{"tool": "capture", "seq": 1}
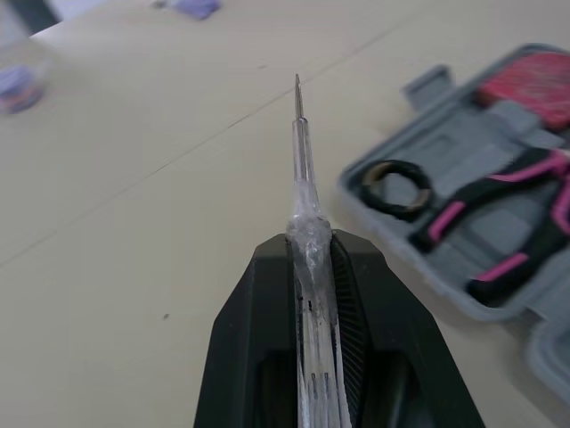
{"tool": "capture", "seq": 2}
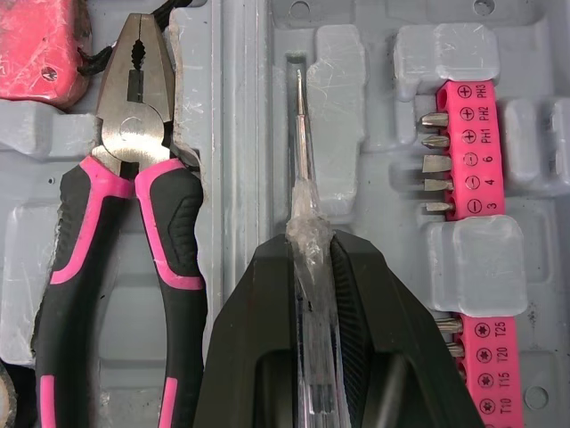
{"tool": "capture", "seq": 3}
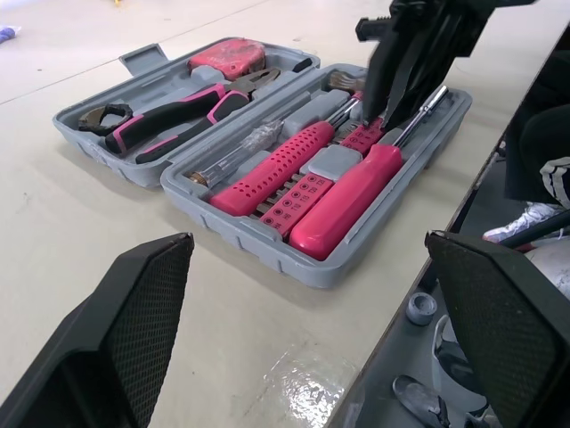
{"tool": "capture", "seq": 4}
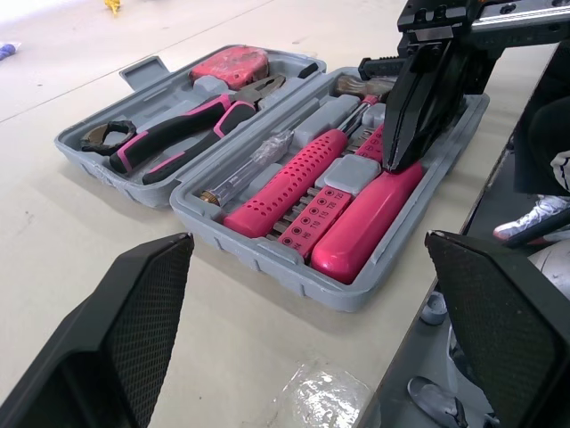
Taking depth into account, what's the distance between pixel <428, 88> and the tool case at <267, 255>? 11.6 cm
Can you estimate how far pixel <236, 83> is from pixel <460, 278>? 25.8 cm
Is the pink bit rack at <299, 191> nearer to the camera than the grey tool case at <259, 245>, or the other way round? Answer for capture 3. the grey tool case
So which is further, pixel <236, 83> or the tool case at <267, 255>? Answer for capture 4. pixel <236, 83>
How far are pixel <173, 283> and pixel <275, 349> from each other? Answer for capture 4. 6.8 cm
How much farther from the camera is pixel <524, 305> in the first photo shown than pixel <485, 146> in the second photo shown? 4.6 cm
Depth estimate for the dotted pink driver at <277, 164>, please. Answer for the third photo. 20.2 cm
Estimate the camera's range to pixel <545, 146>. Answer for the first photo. 21.1 cm
